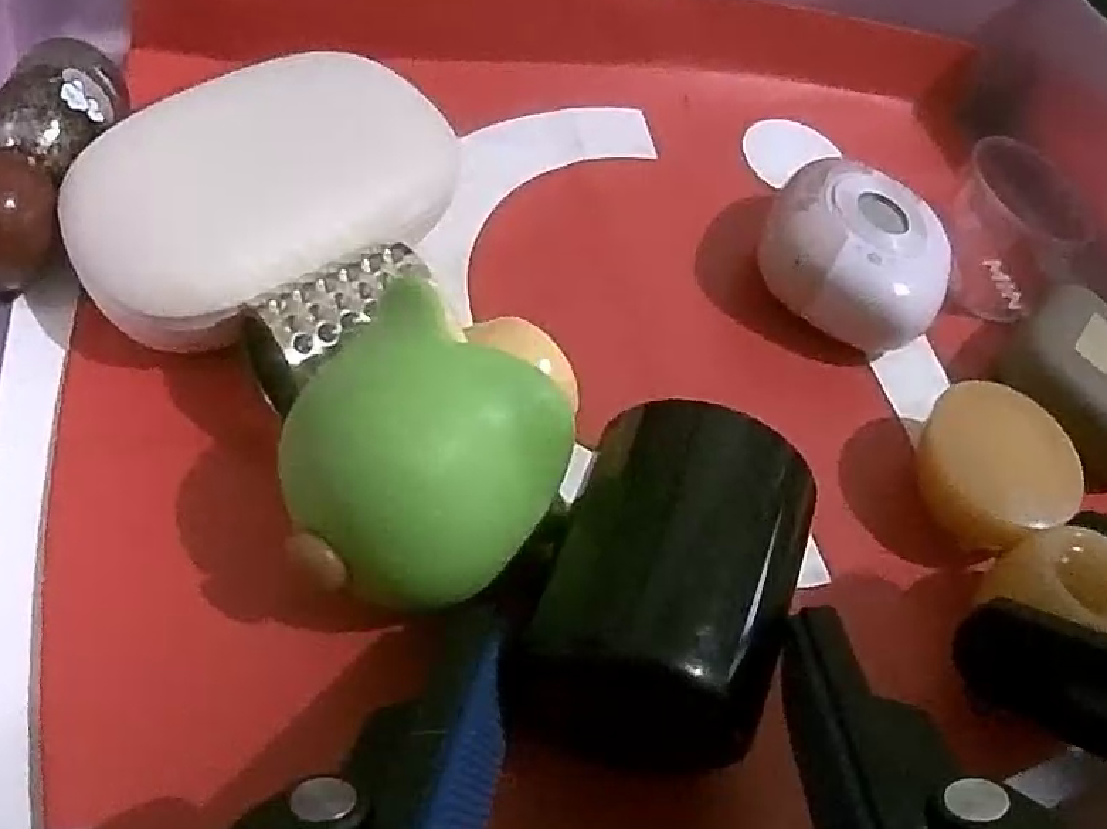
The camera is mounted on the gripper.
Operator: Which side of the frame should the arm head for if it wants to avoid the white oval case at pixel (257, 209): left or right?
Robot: right
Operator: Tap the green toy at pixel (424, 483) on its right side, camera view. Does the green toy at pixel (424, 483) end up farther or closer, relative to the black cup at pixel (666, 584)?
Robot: farther
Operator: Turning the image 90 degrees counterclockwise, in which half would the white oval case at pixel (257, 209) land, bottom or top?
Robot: bottom
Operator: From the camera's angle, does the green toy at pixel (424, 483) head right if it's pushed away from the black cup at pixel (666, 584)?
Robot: no
